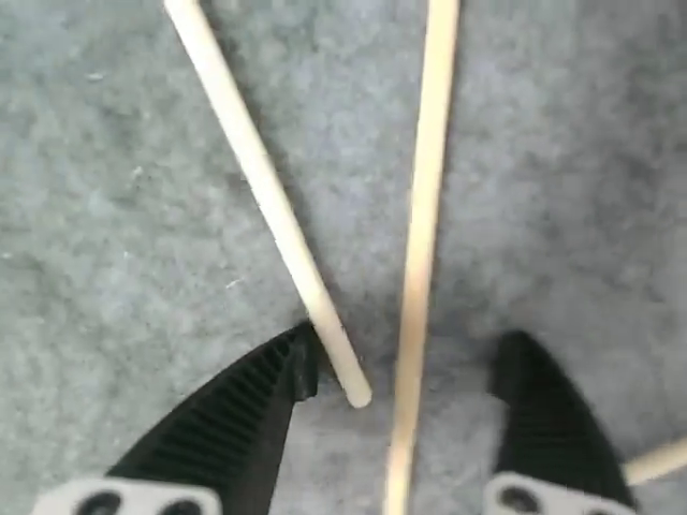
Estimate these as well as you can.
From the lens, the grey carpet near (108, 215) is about 10.2 cm away.
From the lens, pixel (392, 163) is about 10.0 cm away.
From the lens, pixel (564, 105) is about 9.7 cm away.
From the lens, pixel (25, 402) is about 11.6 cm away.
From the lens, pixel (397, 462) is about 12.0 cm away.
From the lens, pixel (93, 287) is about 10.7 cm away.
